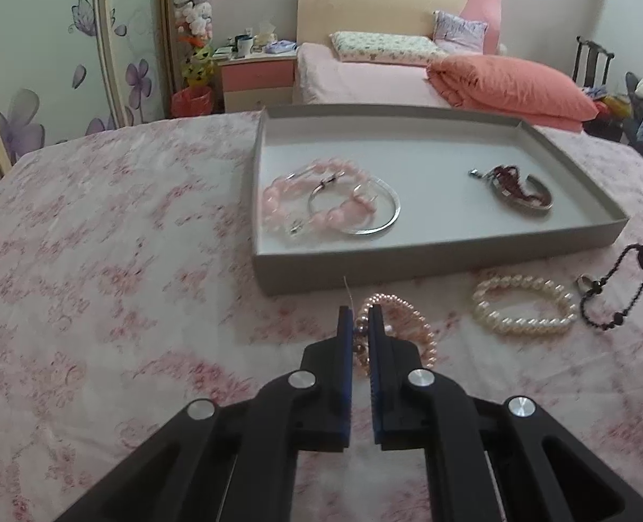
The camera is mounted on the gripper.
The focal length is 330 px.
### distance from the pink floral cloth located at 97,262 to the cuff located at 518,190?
372 millimetres.

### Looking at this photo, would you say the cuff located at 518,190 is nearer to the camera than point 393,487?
No.

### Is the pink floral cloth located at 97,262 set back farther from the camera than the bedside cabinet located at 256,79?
No.

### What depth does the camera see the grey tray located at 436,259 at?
192 millimetres.

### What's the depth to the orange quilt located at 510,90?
983 millimetres.

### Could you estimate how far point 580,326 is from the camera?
175 millimetres.

